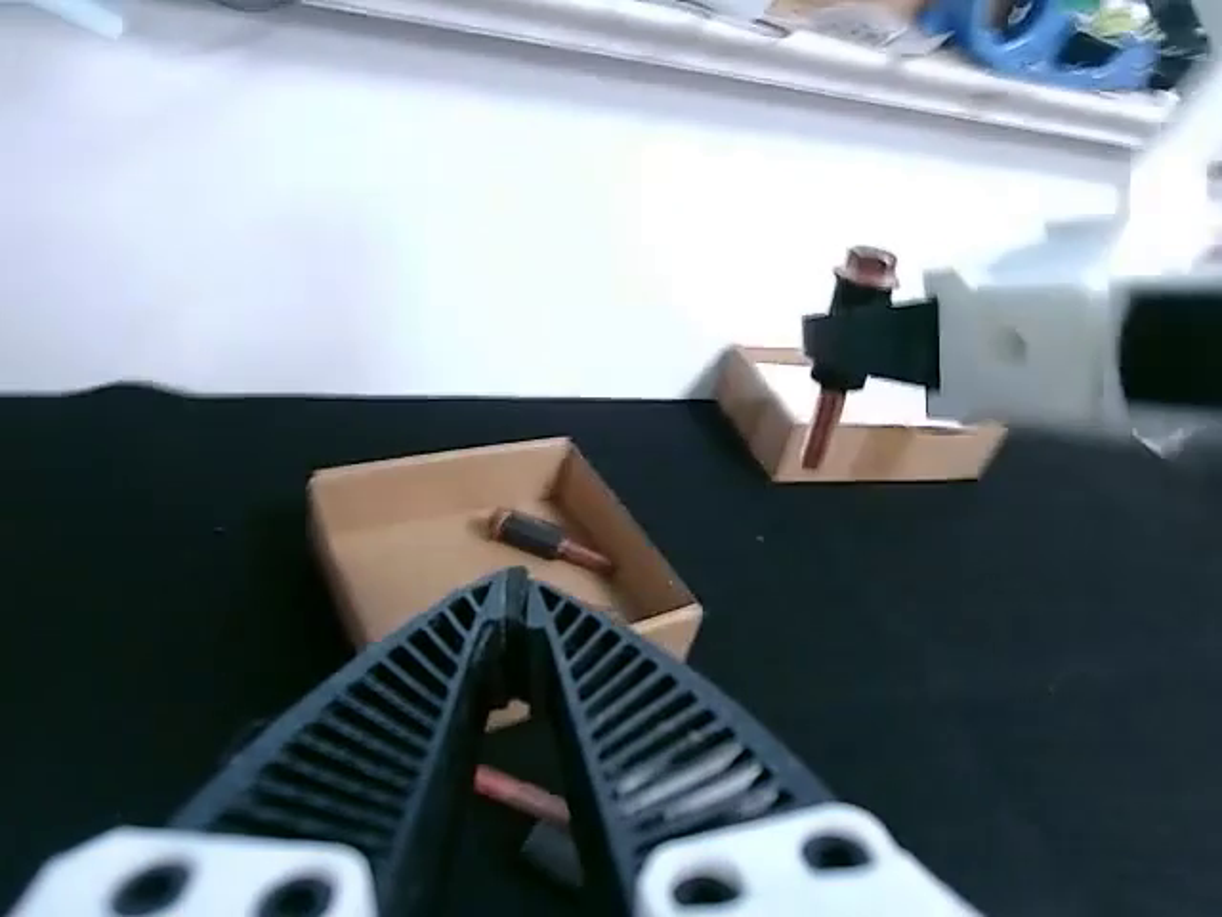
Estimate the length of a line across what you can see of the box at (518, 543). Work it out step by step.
Actual size: about 18.0 cm
Endpoints: (314, 538), (656, 548)
Apparent size = sqrt((656 - 314)^2 + (548 - 538)^2) = 342 px
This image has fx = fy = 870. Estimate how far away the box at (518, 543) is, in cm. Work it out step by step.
Depth = focal length * actual size / apparent size = 870 * 18.0 / 342 = 45.8 cm
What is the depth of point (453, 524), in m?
0.498
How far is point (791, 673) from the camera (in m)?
0.470
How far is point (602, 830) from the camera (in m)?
0.083
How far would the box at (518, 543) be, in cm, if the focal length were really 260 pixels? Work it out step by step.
Depth = focal length * actual size / apparent size = 260 * 18.0 / 342 = 13.7 cm
